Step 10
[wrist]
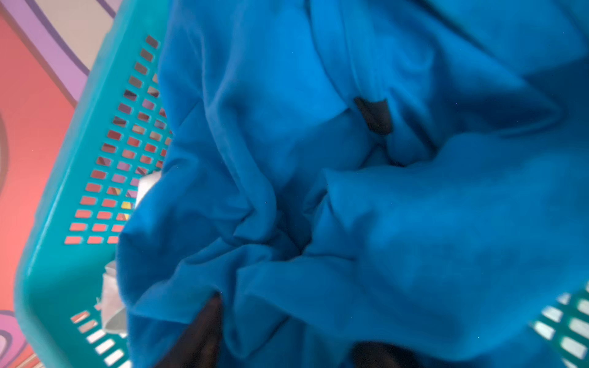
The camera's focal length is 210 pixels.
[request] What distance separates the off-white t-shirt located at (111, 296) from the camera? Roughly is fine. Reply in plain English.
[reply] That's 16 centimetres.
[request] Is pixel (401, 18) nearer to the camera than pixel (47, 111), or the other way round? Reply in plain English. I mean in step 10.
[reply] Looks like pixel (401, 18).
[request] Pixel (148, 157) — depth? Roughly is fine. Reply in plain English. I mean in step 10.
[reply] 19 centimetres, roughly.
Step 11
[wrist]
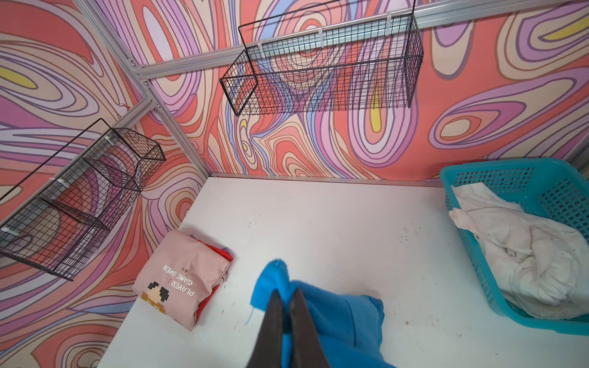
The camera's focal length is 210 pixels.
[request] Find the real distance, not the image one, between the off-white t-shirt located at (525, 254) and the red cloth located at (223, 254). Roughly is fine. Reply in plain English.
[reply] It comes to 76 centimetres.
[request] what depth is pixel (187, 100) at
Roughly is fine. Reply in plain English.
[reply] 74 centimetres, roughly.
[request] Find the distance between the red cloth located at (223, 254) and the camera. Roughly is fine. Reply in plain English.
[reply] Around 66 centimetres.
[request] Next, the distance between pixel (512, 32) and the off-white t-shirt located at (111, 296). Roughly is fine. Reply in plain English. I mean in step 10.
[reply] Around 26 centimetres, point to point.
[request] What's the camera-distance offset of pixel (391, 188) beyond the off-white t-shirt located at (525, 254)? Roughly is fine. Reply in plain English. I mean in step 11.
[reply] Depth difference is 24 centimetres.
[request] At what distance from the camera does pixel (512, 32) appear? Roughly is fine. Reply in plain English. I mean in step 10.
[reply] Maybe 6 centimetres.
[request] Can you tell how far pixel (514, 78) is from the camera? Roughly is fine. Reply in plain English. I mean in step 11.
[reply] It's 44 centimetres away.
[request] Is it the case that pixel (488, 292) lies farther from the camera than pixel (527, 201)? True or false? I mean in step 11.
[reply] False.
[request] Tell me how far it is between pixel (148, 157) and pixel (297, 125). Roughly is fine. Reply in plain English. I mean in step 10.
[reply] Best guess: 16 centimetres.
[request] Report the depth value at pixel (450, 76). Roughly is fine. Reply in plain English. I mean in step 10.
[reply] 8 centimetres, roughly.
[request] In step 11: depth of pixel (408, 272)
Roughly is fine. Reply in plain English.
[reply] That's 52 centimetres.
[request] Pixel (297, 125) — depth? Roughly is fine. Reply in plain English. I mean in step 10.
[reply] 10 centimetres or so.
